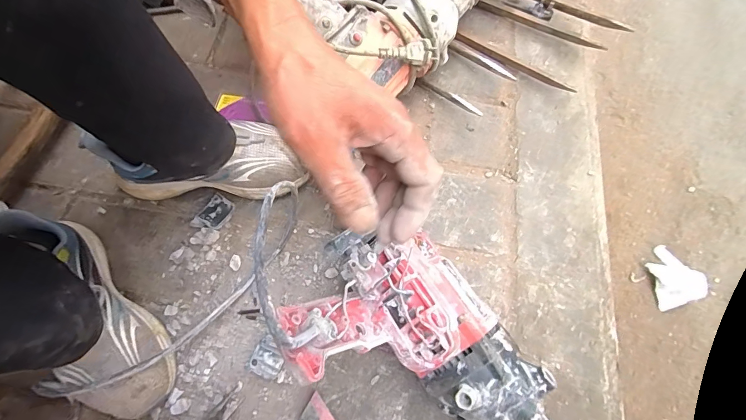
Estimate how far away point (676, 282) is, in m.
0.62
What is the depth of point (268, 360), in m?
0.44
